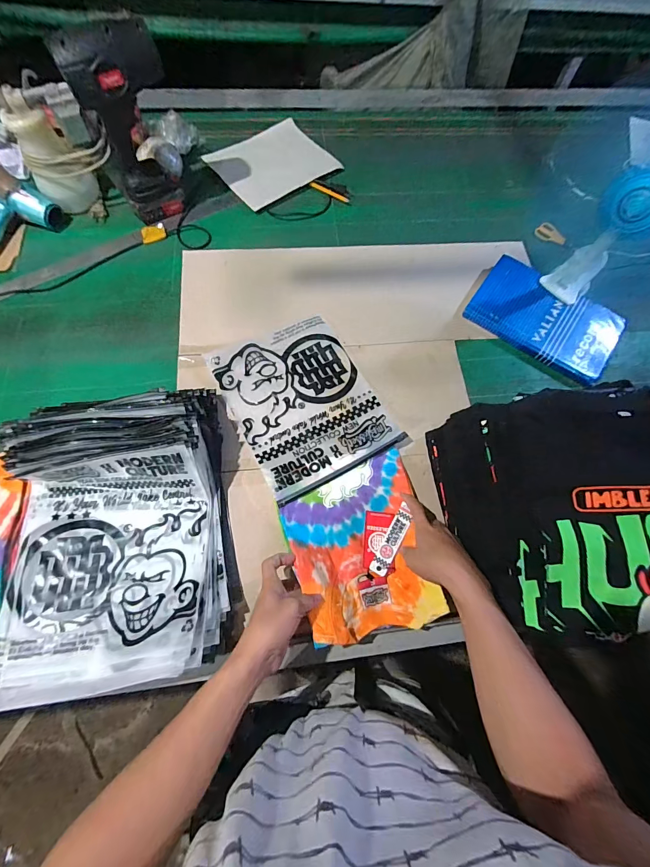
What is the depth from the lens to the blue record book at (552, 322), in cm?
71.7
